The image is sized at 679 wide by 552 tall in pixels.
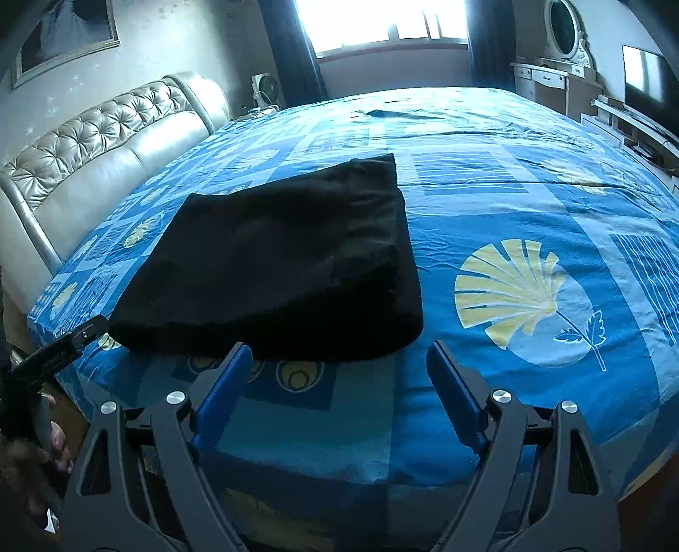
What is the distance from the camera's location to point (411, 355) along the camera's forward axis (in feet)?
0.539

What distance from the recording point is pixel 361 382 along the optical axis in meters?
0.158

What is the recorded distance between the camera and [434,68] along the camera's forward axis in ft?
7.003

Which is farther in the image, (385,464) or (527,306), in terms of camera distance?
(527,306)

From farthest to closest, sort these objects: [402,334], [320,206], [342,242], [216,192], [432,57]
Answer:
[432,57], [216,192], [320,206], [342,242], [402,334]

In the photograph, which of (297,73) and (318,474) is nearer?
(318,474)

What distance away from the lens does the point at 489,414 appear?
0.066 m

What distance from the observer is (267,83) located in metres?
2.139

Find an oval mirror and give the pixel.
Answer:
[559, 38]

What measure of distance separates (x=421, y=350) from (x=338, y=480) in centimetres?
10.0

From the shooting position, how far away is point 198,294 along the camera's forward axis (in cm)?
19.0

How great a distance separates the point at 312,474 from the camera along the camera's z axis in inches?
4.63

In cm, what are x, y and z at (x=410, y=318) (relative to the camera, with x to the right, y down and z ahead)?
(4.1, 2.6, 14.8)

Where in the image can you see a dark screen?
[649, 88]

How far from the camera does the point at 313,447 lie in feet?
0.428

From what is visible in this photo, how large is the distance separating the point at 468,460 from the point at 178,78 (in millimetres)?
2044

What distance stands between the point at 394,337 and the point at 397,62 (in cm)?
322.5

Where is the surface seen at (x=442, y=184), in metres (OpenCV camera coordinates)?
(0.138, -0.121, 0.317)

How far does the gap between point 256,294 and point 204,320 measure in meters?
0.045
